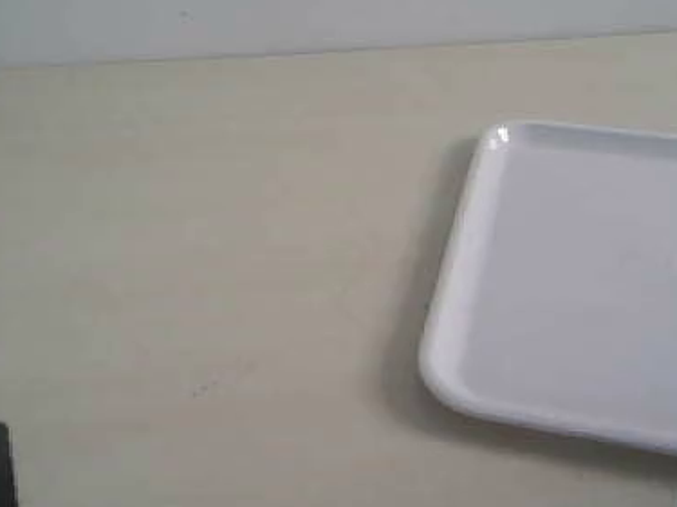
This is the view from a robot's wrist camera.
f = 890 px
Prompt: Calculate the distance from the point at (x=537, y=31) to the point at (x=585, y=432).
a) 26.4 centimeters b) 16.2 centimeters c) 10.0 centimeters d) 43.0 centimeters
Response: d)

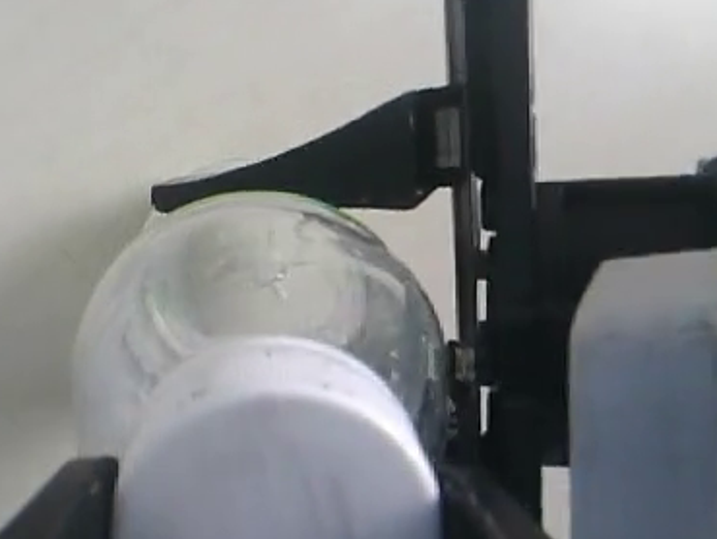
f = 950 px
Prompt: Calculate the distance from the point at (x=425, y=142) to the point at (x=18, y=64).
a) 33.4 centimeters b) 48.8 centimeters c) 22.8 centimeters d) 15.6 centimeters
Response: d)

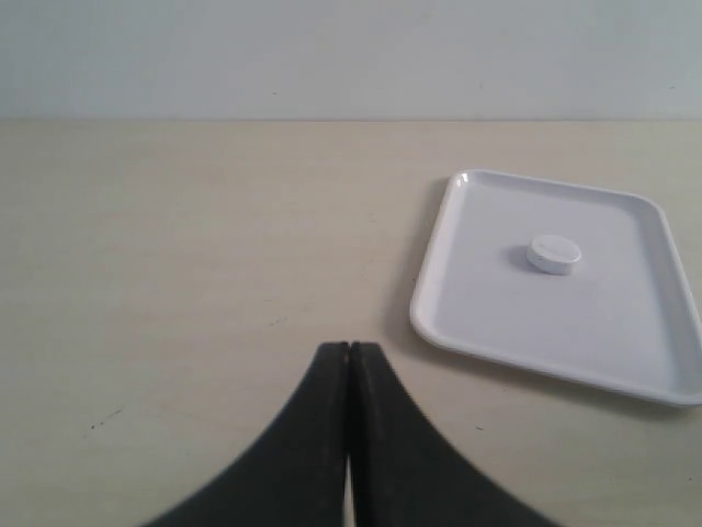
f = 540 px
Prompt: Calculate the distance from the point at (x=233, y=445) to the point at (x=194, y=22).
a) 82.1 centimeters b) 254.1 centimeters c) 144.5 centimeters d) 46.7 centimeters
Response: d)

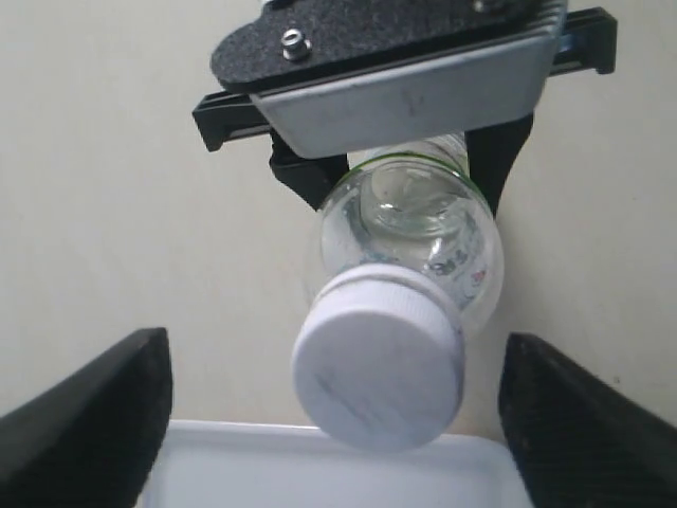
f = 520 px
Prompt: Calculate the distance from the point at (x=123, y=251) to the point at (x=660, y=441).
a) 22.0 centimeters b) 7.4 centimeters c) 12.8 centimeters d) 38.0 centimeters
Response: d)

